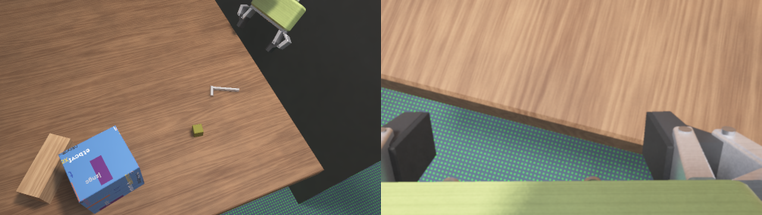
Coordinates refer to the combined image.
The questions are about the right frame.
How much further from the camera does the spot at pixel (x=621, y=145) appear to be than the spot at pixel (x=419, y=125)?
A: 5.7 cm B: 10.8 cm C: 20.6 cm D: 39.3 cm
A
Depth estimate for the spot at pixel (x=607, y=7), please.
A: 73.7 cm B: 18.3 cm C: 36.8 cm
B
Distance, the spot at pixel (x=674, y=75) to the spot at pixel (x=633, y=131)?
A: 6.8 cm B: 3.8 cm
B
Tell me the distance from the viewpoint to the spot at pixel (x=674, y=75).
A: 10.9 cm B: 17.2 cm
B
please estimate depth for the spot at pixel (x=495, y=68)
A: 44.3 cm B: 27.8 cm C: 17.4 cm
C
Not the pixel distance, the real one: how far is the spot at pixel (x=388, y=22) from the spot at pixel (x=621, y=145)?
A: 9.4 cm B: 14.7 cm
B
